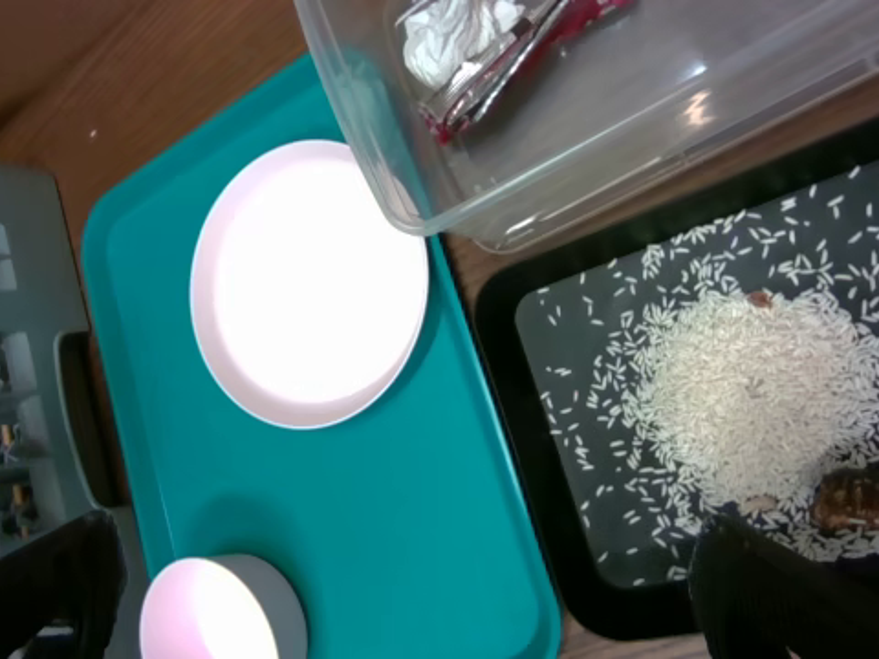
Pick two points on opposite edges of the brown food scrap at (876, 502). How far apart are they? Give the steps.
Real size ≈ 2.2 cm
Endpoints: (875, 528), (878, 475)
Size in pixels = sqrt((878 - 875)^2 + (528 - 475)^2) = 53 px
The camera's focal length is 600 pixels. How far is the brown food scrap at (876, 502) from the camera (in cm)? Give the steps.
Depth = focal length * real size / size in pixels = 600 * 2.2 / 53 = 24.9 cm
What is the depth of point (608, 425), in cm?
31.6
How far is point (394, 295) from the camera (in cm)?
37.1
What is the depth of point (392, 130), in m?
0.334
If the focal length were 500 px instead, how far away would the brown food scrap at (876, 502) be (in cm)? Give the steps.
Depth = focal length * real size / size in pixels = 500 * 2.2 / 53 = 20.8 cm
